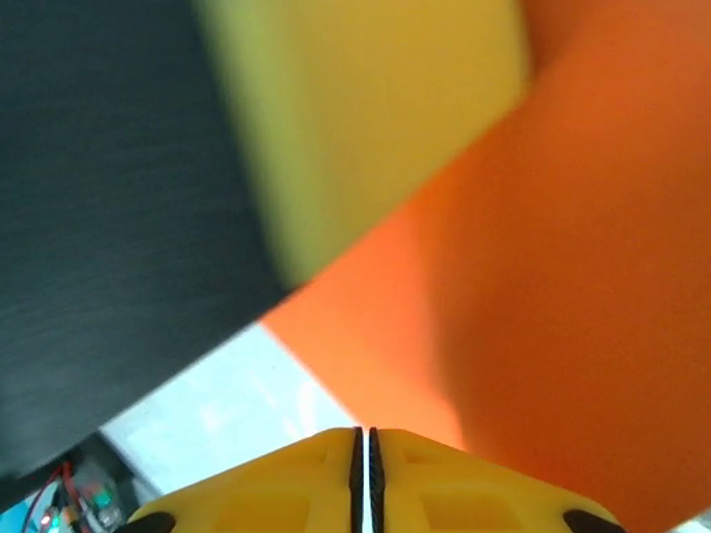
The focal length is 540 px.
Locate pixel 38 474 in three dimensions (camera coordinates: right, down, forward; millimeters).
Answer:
(-188, 124, 320)

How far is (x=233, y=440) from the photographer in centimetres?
17.6

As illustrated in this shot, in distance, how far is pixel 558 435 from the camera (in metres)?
0.086

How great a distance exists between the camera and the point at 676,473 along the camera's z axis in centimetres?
7.5

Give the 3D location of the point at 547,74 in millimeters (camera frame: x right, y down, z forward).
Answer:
(24, -24, 66)

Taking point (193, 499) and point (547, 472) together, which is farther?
point (547, 472)

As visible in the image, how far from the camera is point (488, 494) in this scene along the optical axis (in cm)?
6.9

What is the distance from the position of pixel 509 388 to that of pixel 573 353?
0.014 m

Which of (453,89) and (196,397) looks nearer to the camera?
(453,89)

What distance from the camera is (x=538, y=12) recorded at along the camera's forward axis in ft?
0.209

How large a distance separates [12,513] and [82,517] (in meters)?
0.038

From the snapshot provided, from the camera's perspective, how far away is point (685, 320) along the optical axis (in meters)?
0.066

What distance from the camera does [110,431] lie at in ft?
0.927

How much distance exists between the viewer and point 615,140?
0.064m

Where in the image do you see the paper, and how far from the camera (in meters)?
(610, 278), 0.071 meters

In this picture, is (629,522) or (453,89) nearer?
(453,89)

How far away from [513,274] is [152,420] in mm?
192
